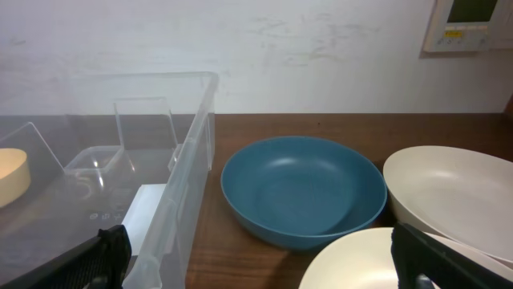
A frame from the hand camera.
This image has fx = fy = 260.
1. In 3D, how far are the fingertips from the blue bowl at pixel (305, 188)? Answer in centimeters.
29.2 cm
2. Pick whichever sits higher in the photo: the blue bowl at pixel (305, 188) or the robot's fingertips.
the blue bowl at pixel (305, 188)
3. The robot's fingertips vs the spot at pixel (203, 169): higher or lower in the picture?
lower
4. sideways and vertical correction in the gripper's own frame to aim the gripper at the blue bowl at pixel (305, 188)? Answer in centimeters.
right 7.3 cm; down 14.3 cm
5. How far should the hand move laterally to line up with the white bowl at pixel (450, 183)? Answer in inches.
right 11.2 in
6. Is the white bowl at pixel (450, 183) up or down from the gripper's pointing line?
down
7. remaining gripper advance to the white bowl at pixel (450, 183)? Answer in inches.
9.8 in
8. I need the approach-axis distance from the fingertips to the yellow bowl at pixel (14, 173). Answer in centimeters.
23.2 cm
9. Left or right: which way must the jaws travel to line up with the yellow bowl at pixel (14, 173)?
left
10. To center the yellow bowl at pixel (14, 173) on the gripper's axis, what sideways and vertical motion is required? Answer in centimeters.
left 33.2 cm; down 11.5 cm
